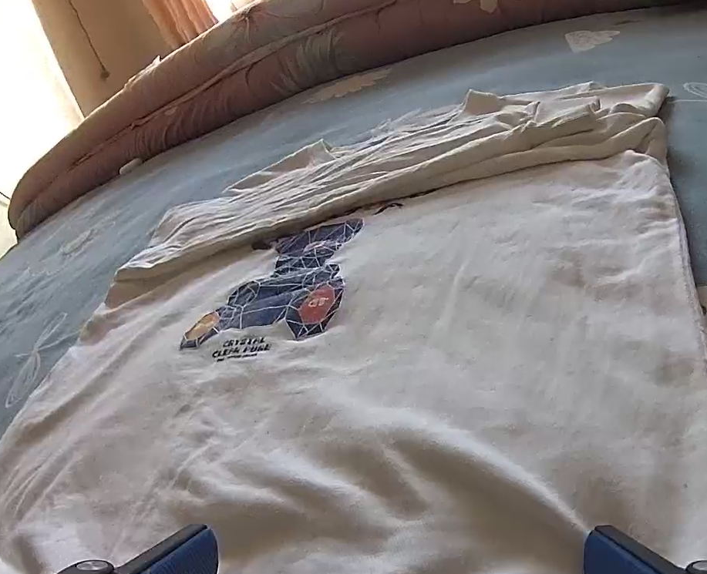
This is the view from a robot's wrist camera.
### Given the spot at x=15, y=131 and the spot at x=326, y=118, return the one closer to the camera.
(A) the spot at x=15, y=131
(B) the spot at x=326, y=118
B

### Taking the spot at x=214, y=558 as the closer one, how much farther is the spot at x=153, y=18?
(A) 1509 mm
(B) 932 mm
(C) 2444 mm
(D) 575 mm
C

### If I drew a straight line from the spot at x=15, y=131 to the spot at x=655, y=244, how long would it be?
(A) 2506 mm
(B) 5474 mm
A

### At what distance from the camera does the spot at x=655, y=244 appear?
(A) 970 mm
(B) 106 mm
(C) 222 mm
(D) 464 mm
C

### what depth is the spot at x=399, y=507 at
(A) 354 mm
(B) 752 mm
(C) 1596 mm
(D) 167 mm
D

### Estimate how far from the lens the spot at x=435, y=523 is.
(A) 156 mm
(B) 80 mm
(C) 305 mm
A

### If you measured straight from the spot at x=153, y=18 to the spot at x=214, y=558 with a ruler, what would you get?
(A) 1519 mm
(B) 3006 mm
B

